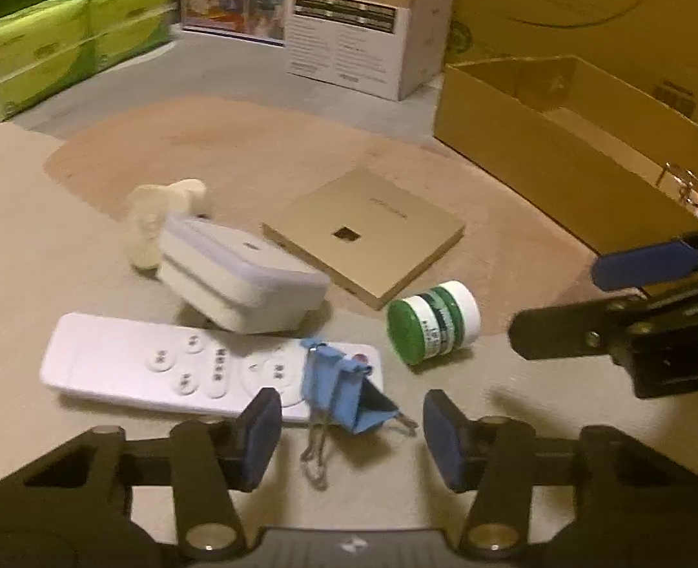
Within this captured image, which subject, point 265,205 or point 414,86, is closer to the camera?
point 265,205

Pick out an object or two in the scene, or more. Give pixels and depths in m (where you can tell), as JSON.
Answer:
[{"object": "white remote", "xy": [160, 367], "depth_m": 0.182}, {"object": "flat gold box", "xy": [363, 234], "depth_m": 0.268}, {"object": "white night-light plug", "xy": [244, 283], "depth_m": 0.175}, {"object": "blue binder clip", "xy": [347, 389], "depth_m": 0.150}, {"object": "green-capped white jar", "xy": [434, 322], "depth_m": 0.202}, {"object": "cream adapter", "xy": [153, 221]}]

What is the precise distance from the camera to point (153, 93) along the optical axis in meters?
0.410

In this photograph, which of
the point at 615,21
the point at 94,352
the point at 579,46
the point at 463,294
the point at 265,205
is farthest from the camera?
the point at 579,46

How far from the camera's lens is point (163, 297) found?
0.233 meters

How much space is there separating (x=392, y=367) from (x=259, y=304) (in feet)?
0.235

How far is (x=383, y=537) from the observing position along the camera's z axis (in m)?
0.061

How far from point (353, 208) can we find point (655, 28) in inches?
15.49

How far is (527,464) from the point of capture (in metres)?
0.081

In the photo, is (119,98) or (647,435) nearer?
(647,435)

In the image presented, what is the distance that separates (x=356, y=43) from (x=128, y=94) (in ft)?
0.736

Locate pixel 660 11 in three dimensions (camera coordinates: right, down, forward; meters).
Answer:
(0.319, -0.279, 0.358)

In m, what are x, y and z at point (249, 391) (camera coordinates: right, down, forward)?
(-0.039, 0.042, 0.184)

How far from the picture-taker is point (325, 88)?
44.0 cm

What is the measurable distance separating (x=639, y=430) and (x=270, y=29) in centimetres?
55.5

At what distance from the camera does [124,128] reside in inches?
14.08

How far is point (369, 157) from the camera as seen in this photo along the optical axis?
1.143ft

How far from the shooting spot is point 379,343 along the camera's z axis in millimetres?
226
